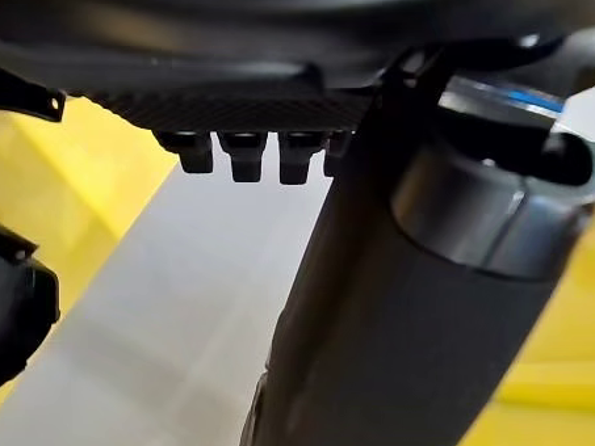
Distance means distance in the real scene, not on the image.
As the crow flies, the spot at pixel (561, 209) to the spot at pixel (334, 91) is 1.4in.
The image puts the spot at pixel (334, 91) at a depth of 2.5in.
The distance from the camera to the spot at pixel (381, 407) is 2.6in.
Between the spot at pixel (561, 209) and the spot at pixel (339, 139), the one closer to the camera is the spot at pixel (561, 209).
